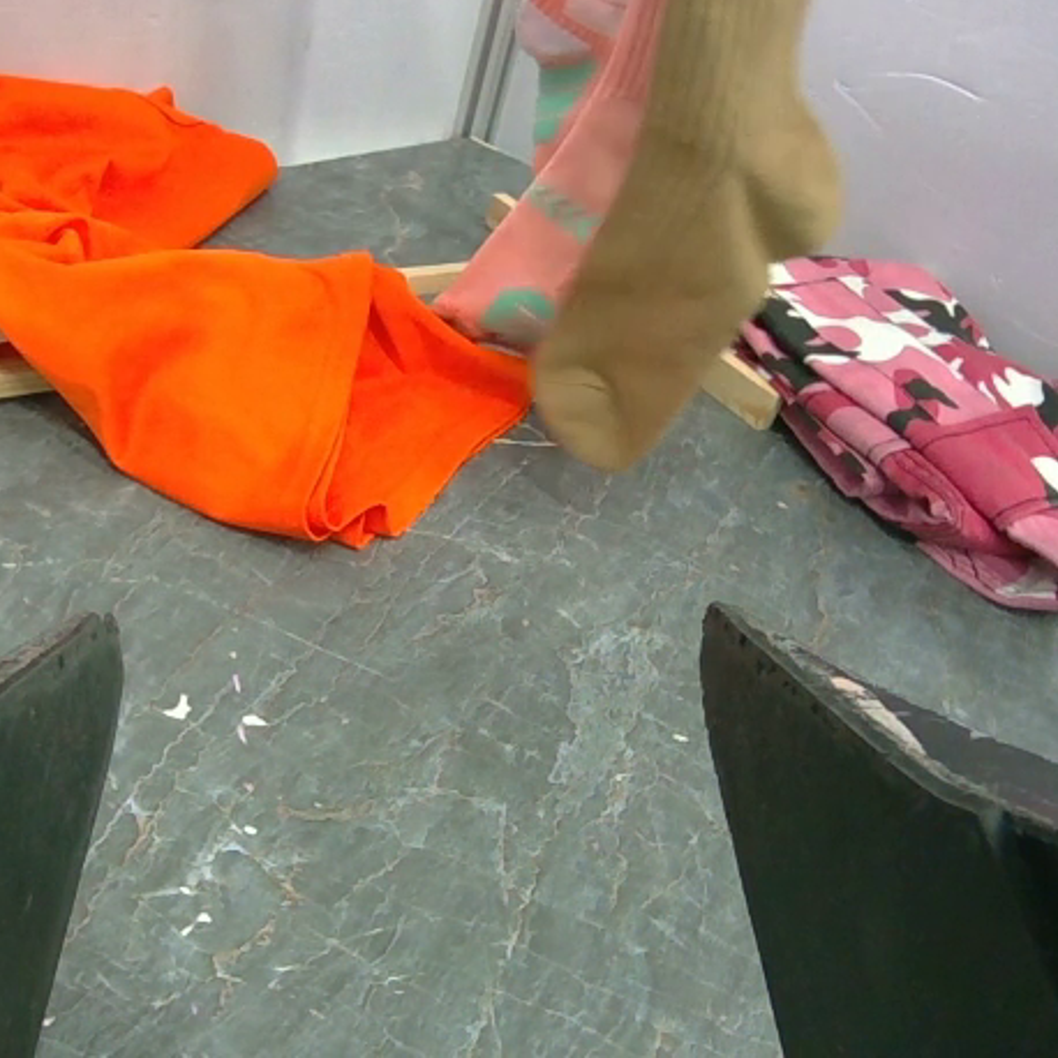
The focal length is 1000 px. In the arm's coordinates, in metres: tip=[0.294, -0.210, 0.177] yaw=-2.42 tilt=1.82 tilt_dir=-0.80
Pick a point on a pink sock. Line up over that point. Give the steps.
Pink sock: pixel (504, 294)
Spot straight below the gripper: below the image
Offset right in the image ≈ 0.061 m
Offset up in the image ≈ 0.339 m
Image right, in the arm's axes = (cos(yaw), sin(yaw)) = (cos(-2.42), sin(-2.42)) = (-0.751, -0.661)
Image up, in the arm's axes = (-sin(yaw), cos(yaw)) = (0.661, -0.751)
Move = offset right · image right + offset up · image up = 0.061 · (-0.751, -0.661) + 0.339 · (0.661, -0.751) = (0.178, -0.295) m
Target = tip + move = (0.294, -0.210) + (0.178, -0.295) = (0.472, -0.505) m
Length of the move = √(0.178² + (-0.295)²) = 0.345 m
Already lined up (within 0.02 m)? 0.345 ≥ 0.02, so no
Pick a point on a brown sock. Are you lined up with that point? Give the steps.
Brown sock: pixel (728, 202)
Spot straight below the gripper: below the image
Offset right in the image ≈ 0.121 m
Offset up in the image ≈ 0.257 m
Image right, in the arm's axes = (cos(yaw), sin(yaw)) = (cos(-2.42), sin(-2.42)) = (-0.751, -0.661)
Image up, in the arm's axes = (-sin(yaw), cos(yaw)) = (0.661, -0.751)
Move = offset right · image right + offset up · image up = 0.121 · (-0.751, -0.661) + 0.257 · (0.661, -0.751) = (0.079, -0.273) m
Target = tip + move = (0.294, -0.210) + (0.079, -0.273) = (0.373, -0.483) m
Length of the move = √(0.079² + (-0.273)²) = 0.284 m
Lined up (within 0.02 m)? 0.284 ≥ 0.02, so no
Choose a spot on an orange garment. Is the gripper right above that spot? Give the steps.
Orange garment: pixel (273, 386)
Spot straight below the gripper: below the image
Offset right in the image ≈ -0.040 m
Offset up in the image ≈ 0.284 m
Image right, in the arm's axes = (cos(yaw), sin(yaw)) = (cos(-2.42), sin(-2.42)) = (-0.751, -0.661)
Image up, in the arm's axes = (-sin(yaw), cos(yaw)) = (0.661, -0.751)
Move = offset right · image right + offset up · image up = -0.040 · (-0.751, -0.661) + 0.284 · (0.661, -0.751) = (0.218, -0.187) m
Target = tip + move = (0.294, -0.210) + (0.218, -0.187) = (0.512, -0.397) m
Length of the move = √(0.218² + (-0.187)²) = 0.287 m
Lined up (within 0.02 m)? 0.287 ≥ 0.02, so no
